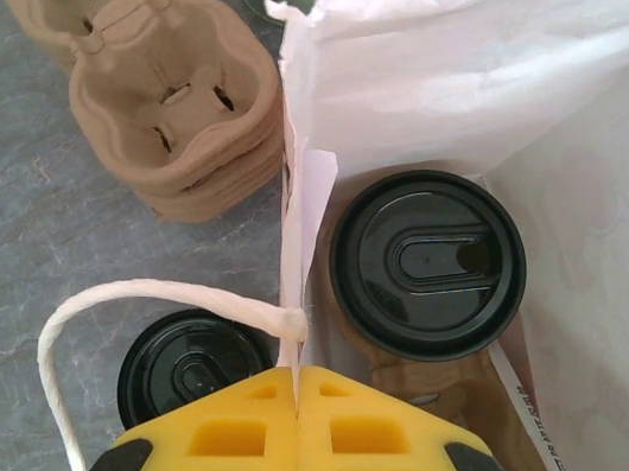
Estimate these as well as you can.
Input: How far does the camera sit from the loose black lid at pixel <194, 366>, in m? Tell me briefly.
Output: Depth: 0.285 m.
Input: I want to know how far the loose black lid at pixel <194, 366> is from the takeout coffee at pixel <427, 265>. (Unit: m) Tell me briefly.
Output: Just about 0.161 m.
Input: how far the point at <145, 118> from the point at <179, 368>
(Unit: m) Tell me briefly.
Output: The distance is about 0.155 m.
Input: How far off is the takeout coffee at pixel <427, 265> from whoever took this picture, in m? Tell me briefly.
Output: It's roughly 0.206 m from the lens.
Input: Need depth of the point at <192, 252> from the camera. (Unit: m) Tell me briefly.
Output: It's about 0.341 m away.
